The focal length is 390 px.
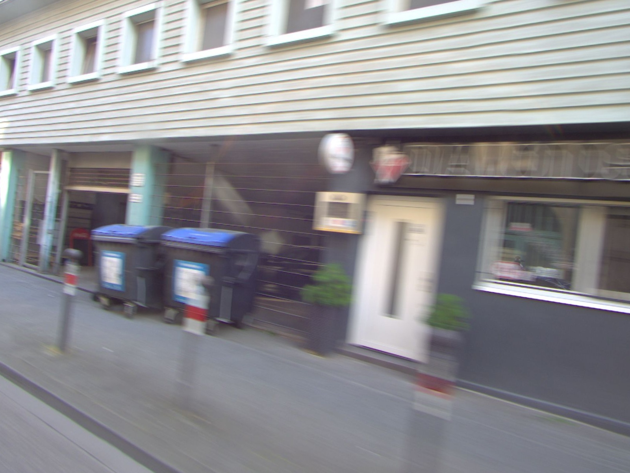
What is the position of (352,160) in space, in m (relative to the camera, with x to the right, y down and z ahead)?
(0.53, -1.01, 5.41)

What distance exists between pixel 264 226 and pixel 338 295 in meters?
14.8

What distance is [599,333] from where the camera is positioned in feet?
12.9

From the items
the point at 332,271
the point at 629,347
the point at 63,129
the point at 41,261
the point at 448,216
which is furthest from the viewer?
the point at 41,261

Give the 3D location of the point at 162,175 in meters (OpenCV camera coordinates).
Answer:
(-3.09, -1.18, 7.96)

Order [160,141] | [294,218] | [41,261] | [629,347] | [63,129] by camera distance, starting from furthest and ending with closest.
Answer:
[294,218], [41,261], [63,129], [160,141], [629,347]

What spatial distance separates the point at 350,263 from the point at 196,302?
2.23 metres

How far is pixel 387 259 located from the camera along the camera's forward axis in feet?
17.7

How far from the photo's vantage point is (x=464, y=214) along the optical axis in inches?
183

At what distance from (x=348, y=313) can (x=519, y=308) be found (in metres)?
2.06

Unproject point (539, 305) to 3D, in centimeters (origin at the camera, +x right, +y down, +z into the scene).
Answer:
(245, 73, 422)

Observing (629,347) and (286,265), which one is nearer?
(629,347)

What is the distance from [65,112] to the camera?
8947 millimetres

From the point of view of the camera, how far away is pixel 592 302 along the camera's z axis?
4.11 meters

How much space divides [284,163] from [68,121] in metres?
5.29

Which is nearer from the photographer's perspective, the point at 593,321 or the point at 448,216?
the point at 593,321

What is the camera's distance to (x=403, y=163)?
505 cm

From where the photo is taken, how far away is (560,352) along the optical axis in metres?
4.08

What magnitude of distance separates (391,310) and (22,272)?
9.64 metres

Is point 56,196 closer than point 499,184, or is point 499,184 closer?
point 499,184

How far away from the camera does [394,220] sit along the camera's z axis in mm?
5381

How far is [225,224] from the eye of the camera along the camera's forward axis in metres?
21.1

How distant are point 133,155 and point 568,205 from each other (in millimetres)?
7487
